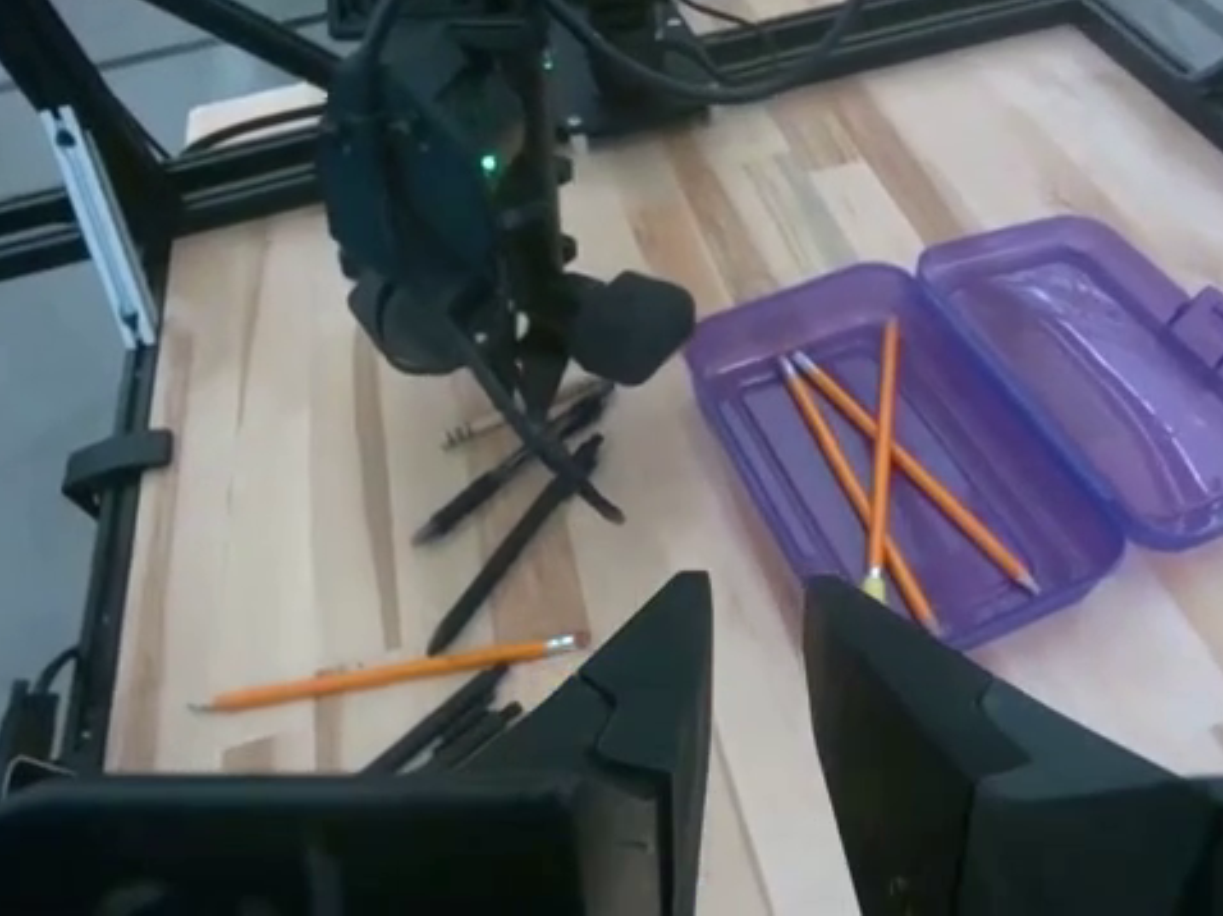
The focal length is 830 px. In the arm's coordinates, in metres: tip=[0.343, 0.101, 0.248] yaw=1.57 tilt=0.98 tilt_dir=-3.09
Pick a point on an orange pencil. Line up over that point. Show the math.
Orange pencil: pixel (899, 571)
Going straight down, the gripper lands at: (756, 900)
Gap right in the image ≈ 0.074 m
Gap up in the image ≈ 0.139 m
Image right, in the arm's axes = (cos(yaw), sin(yaw)) = (cos(1.57), sin(1.57)) = (0.001, 1.000)
Image up, in the arm's axes = (-sin(yaw), cos(yaw)) = (-1.000, 0.001)
Move = gap right * image right + gap up * image up = 0.074 * (0.001, 1.000) + 0.139 * (-1.000, 0.001) = (-0.139, 0.074) m
Target = tip + move = (0.343, 0.101) + (-0.139, 0.074) = (0.204, 0.175) m
Length of the move = sqrt((-0.139)^2 + 0.074^2) = 0.157 m
Lined up before the move (within 0.02 m)? 0.157 >= 0.02, so no
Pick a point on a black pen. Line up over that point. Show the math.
Black pen: pixel (587, 408)
Going straight down, the gripper lands at: (756, 900)
Gap right in the image ≈ -0.084 m
Gap up in the image ≈ 0.250 m
Image right, in the arm's axes = (cos(yaw), sin(yaw)) = (cos(1.57), sin(1.57)) = (0.001, 1.000)
Image up, in the arm's axes = (-sin(yaw), cos(yaw)) = (-1.000, 0.001)
Move = gap right * image right + gap up * image up = -0.084 * (0.001, 1.000) + 0.250 * (-1.000, 0.001) = (-0.250, -0.084) m
Target = tip + move = (0.343, 0.101) + (-0.250, -0.084) = (0.093, 0.017) m
Length of the move = sqrt((-0.250)^2 + (-0.084)^2) = 0.264 m
Lined up before the move (within 0.02 m)? 0.264 >= 0.02, so no
